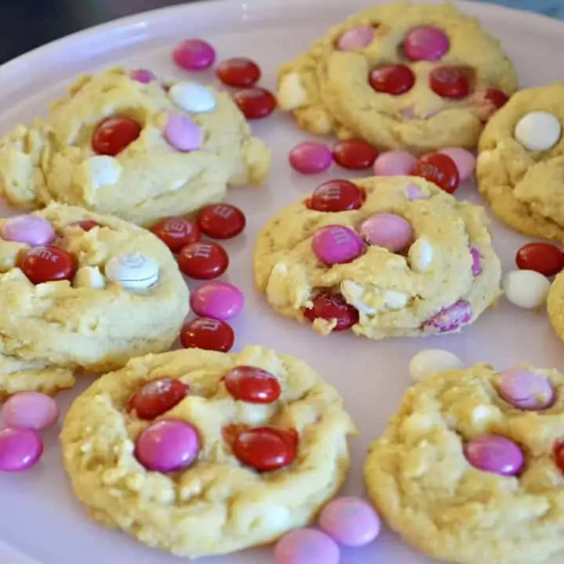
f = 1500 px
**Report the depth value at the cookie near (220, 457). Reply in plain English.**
31.6 centimeters.

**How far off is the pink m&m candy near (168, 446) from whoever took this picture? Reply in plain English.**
That's 31.3 centimeters.

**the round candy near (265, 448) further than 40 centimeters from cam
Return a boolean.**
False

